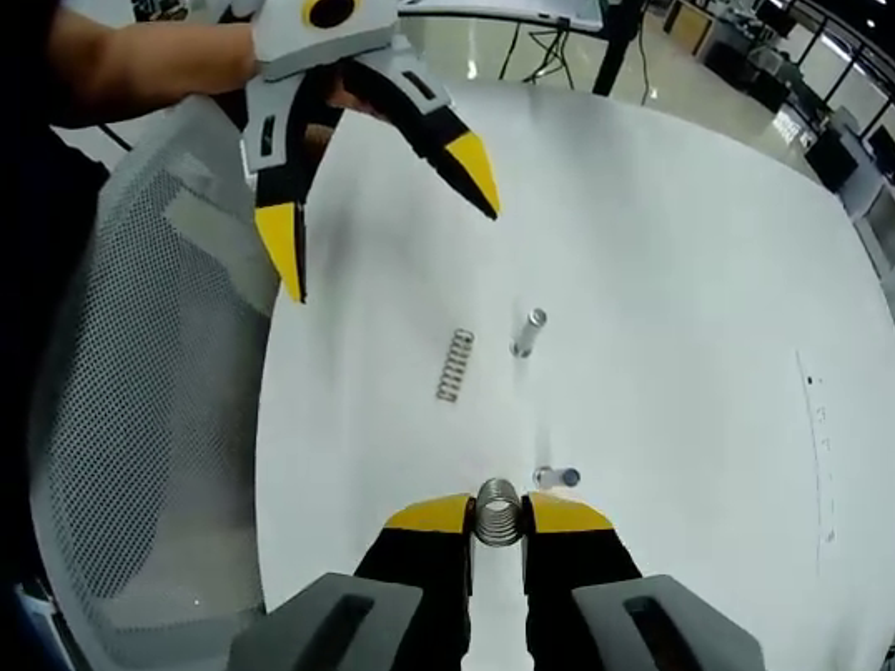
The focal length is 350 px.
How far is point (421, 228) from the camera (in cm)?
30.5
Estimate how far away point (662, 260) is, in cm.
32.6
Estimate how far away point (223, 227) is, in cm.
23.9
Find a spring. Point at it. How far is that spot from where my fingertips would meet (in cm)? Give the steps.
Where the fingertips would meet: pixel (496, 507), depth ≈ 12.5 cm
Spring: pixel (459, 353), depth ≈ 26.1 cm
Ahead = object depth - fingertip depth = 26.1 - 12.5 = 13.6 cm
Right of the fingertips ≈ -2.3 cm
Down from the fingertips ≈ -5.6 cm
Total distance = √(ahead² + right² + down²) = √(13.6² + (-2.3)² + (-5.6)²) = 14.9 cm
